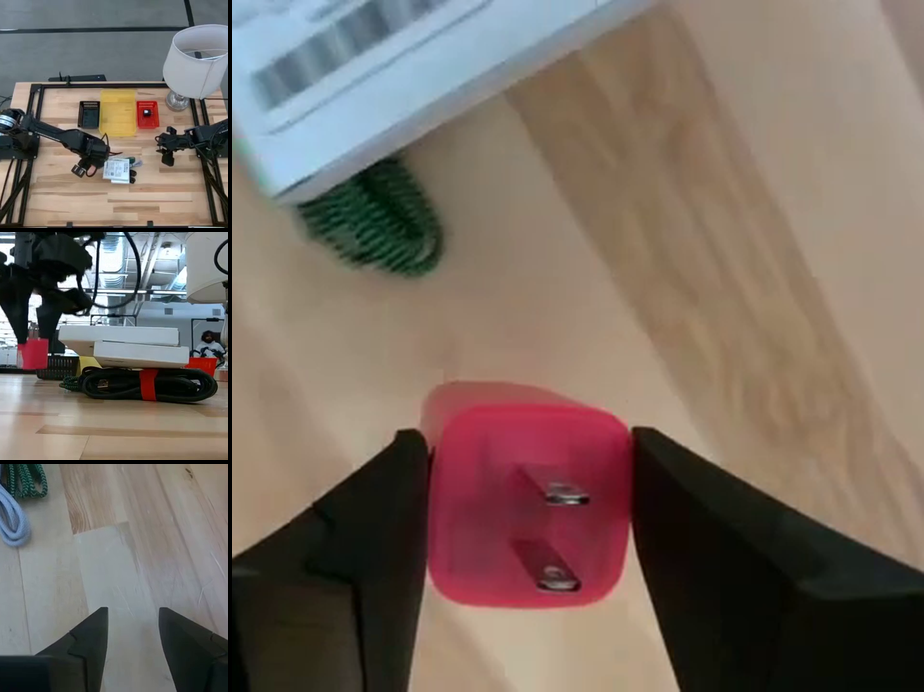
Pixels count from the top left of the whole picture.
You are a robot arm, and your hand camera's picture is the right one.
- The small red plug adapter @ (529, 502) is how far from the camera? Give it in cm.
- 9.7 cm
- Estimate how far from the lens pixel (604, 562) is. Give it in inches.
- 4.0 in
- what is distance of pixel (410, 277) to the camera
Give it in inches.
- 6.1 in
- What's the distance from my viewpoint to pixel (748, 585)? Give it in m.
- 0.071 m
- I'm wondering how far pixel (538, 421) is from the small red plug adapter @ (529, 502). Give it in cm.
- 1.3 cm
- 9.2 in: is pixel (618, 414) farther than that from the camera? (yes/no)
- no
